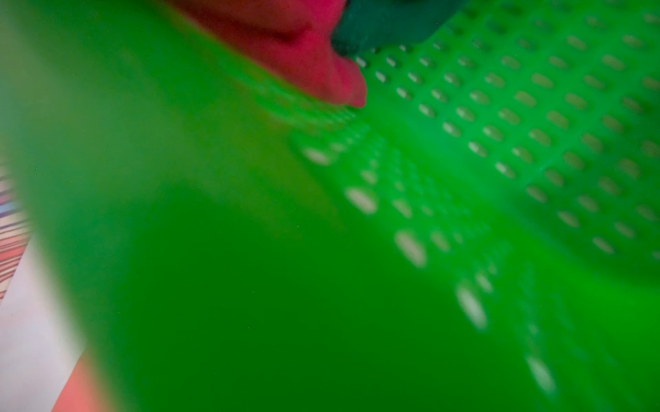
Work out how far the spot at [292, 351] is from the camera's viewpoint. 2.3 inches.
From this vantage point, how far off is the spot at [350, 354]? That's 2.4 inches.
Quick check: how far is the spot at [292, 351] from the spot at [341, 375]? roughly 0.5 inches
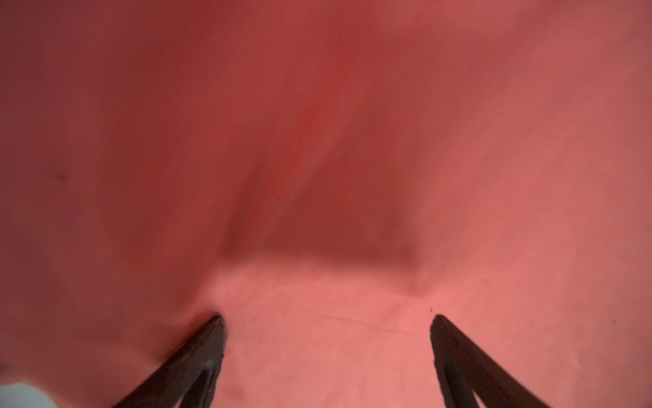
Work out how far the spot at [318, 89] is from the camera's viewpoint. 2.7 inches.
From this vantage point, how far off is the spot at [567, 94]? That's 3.2 inches.
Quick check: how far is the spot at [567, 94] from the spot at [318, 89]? roughly 3.5 inches
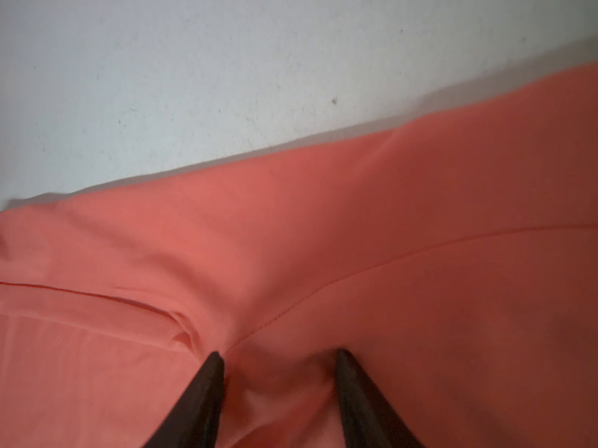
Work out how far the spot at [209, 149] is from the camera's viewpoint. 4.7 inches.
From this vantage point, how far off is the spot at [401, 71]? That's 3.6 inches.
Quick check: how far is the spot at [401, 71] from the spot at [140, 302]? roughly 6.1 inches
